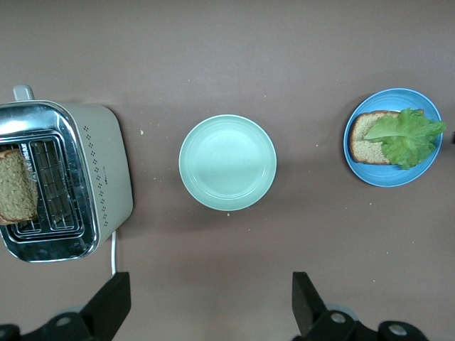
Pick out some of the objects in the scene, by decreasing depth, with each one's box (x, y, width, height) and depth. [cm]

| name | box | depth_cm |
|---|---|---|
| mint green plate | [179, 114, 98, 97] | 58.0 |
| bread slice | [349, 110, 51, 55] | 56.0 |
| blue plate | [343, 88, 99, 99] | 54.9 |
| green lettuce leaf | [364, 108, 82, 62] | 54.3 |
| bread slice | [0, 149, 38, 76] | 40.8 |
| silver toaster | [0, 85, 133, 177] | 40.2 |

